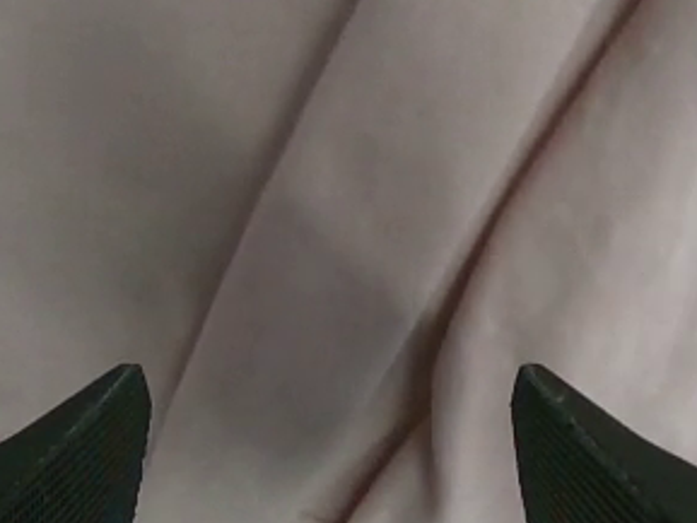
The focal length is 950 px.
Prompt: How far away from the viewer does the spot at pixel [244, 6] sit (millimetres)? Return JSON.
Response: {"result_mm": 146}

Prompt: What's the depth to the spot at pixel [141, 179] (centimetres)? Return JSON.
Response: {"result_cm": 15.9}

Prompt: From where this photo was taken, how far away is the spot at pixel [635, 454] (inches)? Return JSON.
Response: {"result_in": 4.1}

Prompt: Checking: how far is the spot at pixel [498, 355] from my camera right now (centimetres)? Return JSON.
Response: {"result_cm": 17.7}

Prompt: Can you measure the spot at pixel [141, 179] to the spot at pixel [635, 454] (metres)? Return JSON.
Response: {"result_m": 0.093}

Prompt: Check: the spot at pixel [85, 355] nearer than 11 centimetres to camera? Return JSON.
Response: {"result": false}

